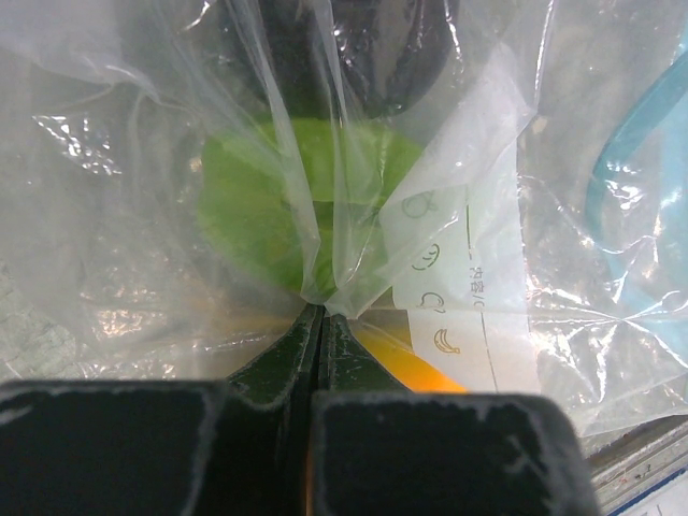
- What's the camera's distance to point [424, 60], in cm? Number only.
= 15.7
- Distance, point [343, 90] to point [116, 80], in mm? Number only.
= 73
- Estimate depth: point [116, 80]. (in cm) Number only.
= 12.7
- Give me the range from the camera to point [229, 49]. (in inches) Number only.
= 5.2
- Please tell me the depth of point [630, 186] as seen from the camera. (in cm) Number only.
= 22.5
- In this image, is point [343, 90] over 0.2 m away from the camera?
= no
